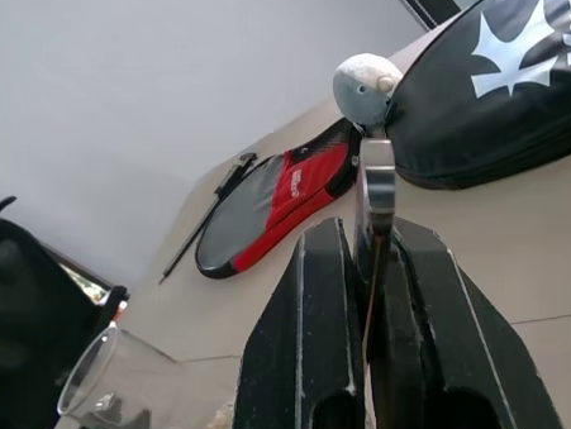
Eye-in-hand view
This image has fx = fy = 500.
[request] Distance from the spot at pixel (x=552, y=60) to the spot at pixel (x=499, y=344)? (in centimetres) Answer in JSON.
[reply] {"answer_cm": 27.7}
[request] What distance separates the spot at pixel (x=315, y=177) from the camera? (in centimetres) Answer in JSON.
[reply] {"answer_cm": 48.8}
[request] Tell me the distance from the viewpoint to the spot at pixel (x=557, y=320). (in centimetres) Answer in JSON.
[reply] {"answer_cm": 22.5}
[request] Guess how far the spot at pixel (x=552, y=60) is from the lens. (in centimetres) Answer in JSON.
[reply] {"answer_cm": 28.1}
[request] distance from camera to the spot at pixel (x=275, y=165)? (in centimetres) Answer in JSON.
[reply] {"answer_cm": 59.1}
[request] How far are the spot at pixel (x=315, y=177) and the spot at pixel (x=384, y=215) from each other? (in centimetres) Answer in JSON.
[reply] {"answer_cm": 42.4}
